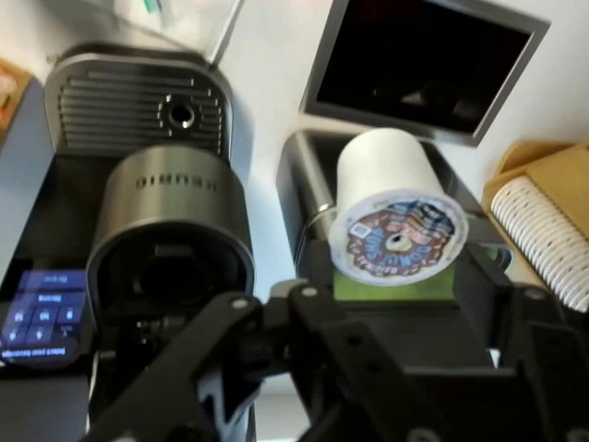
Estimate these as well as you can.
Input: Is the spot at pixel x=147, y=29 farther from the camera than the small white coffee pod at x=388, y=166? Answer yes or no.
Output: Yes
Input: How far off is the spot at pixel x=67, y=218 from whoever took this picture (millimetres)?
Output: 456 mm
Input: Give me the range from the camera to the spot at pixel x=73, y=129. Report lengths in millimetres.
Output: 510 mm
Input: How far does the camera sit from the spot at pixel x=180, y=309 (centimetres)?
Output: 35.7 cm
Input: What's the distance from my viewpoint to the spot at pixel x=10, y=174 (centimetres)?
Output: 57.8 cm
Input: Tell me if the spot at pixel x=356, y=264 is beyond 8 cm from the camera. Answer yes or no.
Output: Yes
